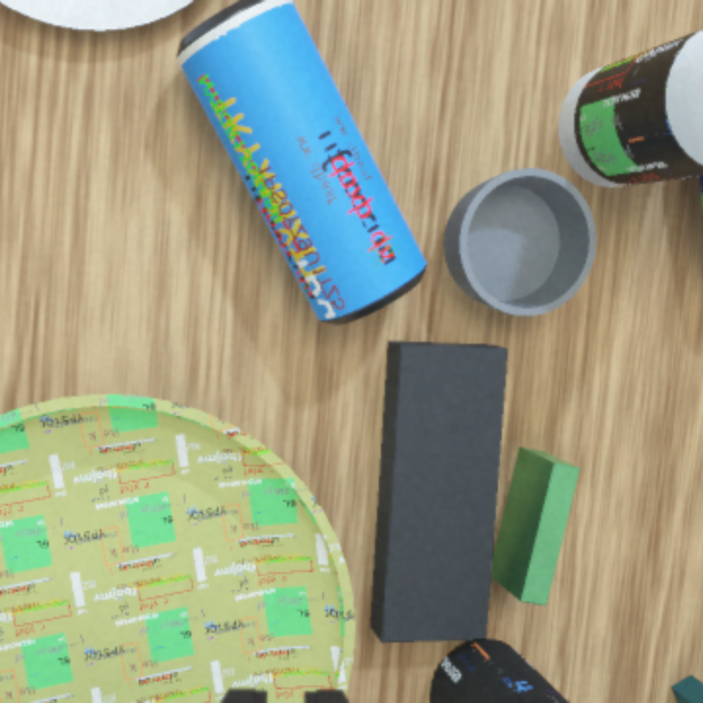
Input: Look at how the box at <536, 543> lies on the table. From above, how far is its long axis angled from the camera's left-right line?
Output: 77 degrees
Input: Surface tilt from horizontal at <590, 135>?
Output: 90 degrees
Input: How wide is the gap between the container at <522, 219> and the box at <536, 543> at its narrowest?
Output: 6.7 cm
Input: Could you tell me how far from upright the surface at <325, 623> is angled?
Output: 59 degrees
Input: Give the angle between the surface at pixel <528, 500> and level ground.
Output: 90 degrees
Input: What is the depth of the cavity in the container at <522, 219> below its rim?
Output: 2.4 cm
